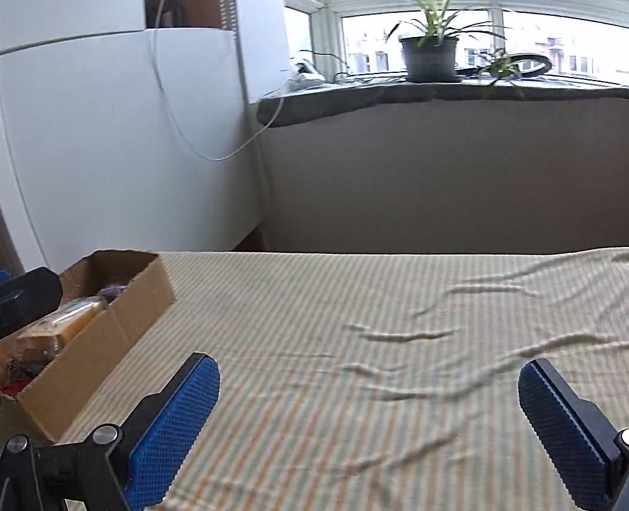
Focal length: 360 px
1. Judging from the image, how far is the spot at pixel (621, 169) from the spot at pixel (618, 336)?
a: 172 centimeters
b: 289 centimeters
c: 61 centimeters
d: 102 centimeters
c
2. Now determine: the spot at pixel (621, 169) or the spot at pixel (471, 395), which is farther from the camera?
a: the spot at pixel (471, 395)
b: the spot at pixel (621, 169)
b
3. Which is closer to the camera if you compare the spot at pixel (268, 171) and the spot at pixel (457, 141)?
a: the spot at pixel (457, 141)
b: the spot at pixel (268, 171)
a
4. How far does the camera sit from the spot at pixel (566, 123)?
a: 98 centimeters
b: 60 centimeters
b
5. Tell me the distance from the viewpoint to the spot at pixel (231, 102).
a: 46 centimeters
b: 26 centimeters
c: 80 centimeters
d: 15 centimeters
c
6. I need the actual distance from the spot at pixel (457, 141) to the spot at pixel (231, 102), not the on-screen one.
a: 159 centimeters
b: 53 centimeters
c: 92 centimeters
b
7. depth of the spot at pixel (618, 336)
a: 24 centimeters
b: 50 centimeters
a
